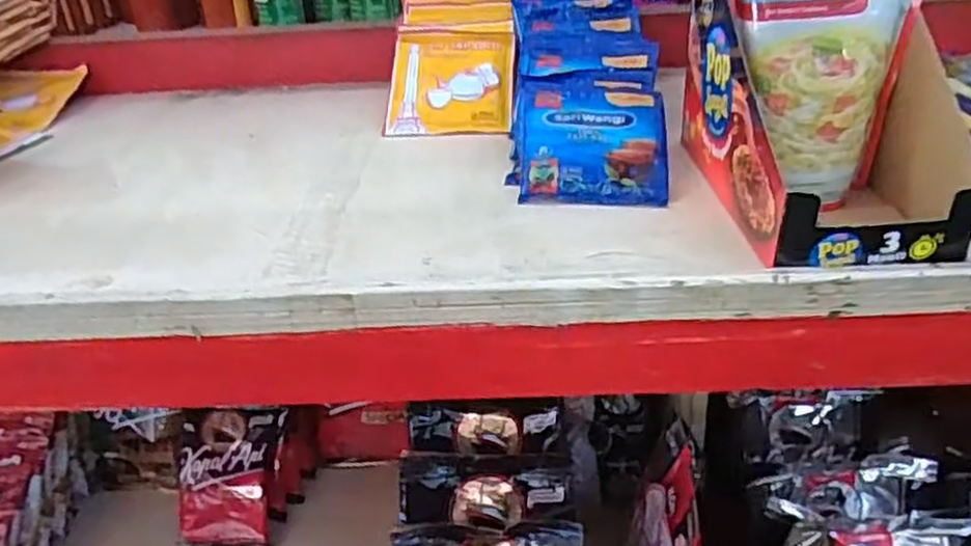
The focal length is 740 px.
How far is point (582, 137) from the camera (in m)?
0.456
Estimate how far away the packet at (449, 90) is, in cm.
57.1
